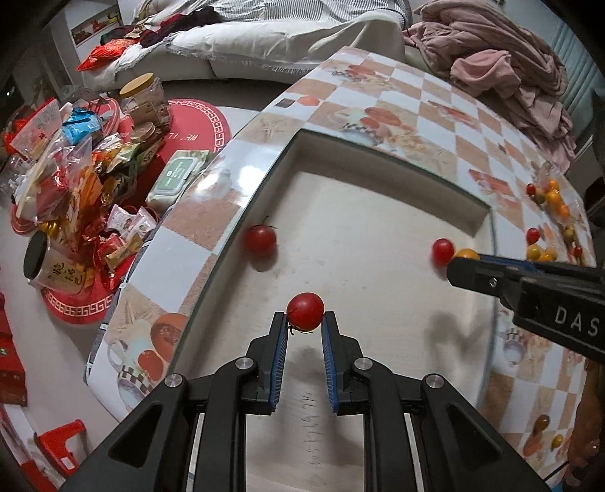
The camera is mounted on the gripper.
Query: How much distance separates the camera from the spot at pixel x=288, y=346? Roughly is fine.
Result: 6 inches
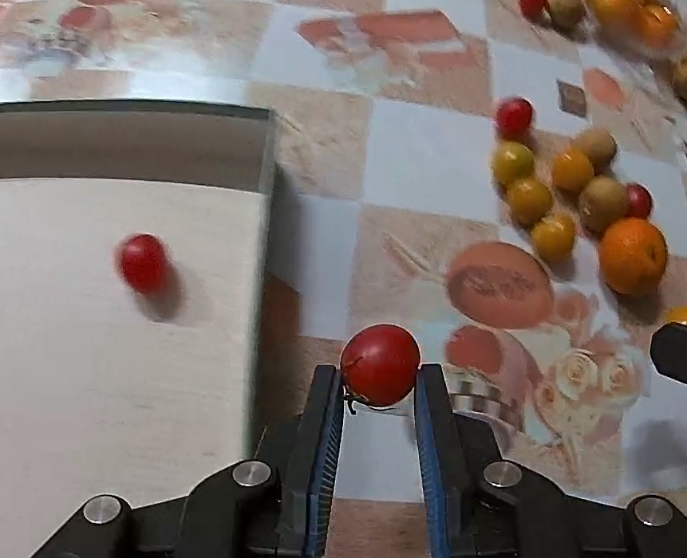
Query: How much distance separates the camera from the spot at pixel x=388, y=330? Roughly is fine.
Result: 5 inches
